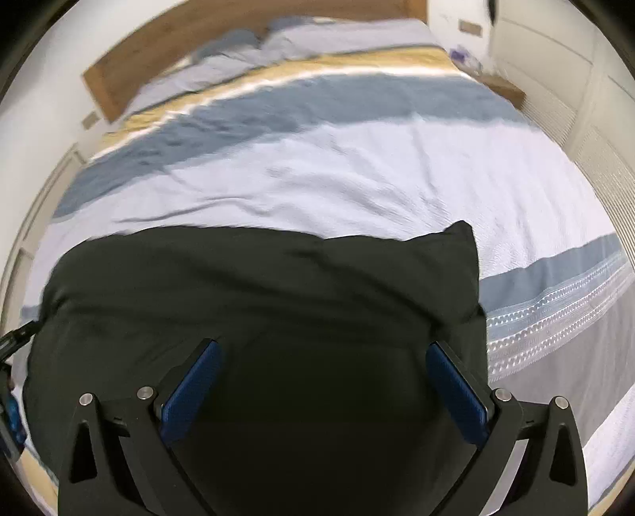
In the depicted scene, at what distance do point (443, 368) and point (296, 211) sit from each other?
0.250 meters

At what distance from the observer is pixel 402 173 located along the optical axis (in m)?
0.305

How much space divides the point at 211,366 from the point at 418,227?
0.248 metres

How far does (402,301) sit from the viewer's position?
0.406 feet

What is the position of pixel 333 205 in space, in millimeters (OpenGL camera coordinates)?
(14, 80, -292)

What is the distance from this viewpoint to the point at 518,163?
0.302 meters

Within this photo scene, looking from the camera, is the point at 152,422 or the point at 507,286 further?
the point at 507,286

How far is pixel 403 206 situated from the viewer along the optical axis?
10.97 inches

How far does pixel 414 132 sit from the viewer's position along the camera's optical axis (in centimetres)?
35.0

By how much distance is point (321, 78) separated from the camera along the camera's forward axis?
51.9 centimetres

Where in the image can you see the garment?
[238, 286]

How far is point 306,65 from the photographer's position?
1.920 ft

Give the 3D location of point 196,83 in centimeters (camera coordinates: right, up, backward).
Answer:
(-48.5, 72.4, -64.2)

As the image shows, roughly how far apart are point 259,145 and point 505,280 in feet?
1.379

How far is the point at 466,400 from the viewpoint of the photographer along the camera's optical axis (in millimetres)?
67

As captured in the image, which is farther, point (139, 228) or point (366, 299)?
point (139, 228)

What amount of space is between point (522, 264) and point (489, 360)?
0.415 ft

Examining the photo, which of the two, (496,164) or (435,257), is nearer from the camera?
(435,257)
